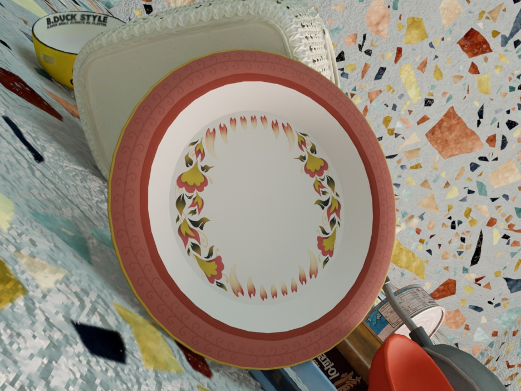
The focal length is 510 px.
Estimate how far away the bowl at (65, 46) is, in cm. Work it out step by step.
Opposite edges: (111, 16), (57, 82)
Actual size: about 10.2 cm
Size in the image = sqrt((111 - 57)^2 + (82 - 16)^2) = 85 px
Depth = focal length * actual size / size in the image = 510 * 10.2 / 85 = 61.2 cm
